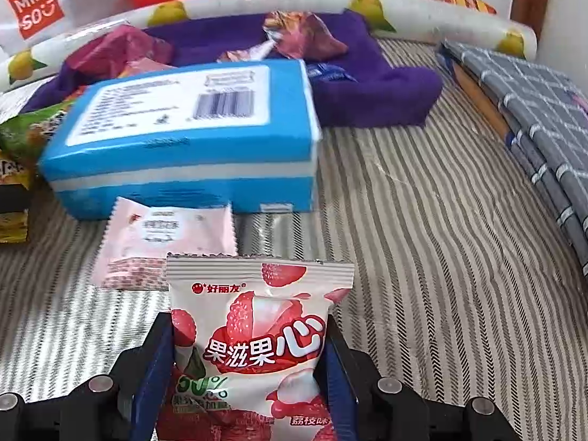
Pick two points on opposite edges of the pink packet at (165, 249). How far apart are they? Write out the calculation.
Physical size ≈ 4.4 cm
Endpoints: (162, 290), (169, 207)
Size in pixels = sqrt((169 - 162)^2 + (290 - 207)^2) = 83 px
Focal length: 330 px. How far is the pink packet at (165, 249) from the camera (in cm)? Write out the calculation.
Depth = focal length * physical size / size in pixels = 330 * 4.4 / 83 = 17.5 cm
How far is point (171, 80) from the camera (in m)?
0.184
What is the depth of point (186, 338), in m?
0.105
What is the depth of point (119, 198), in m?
0.180
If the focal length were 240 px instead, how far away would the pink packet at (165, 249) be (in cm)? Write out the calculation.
Depth = focal length * physical size / size in pixels = 240 * 4.4 / 83 = 12.7 cm
